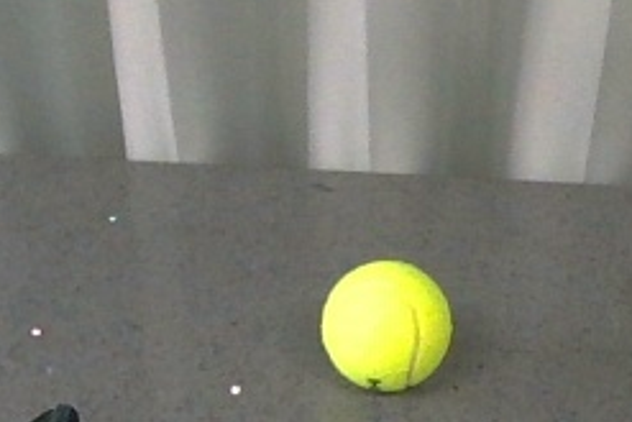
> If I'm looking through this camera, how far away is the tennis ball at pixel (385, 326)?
Around 50.7 centimeters
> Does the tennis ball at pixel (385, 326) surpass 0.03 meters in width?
Yes
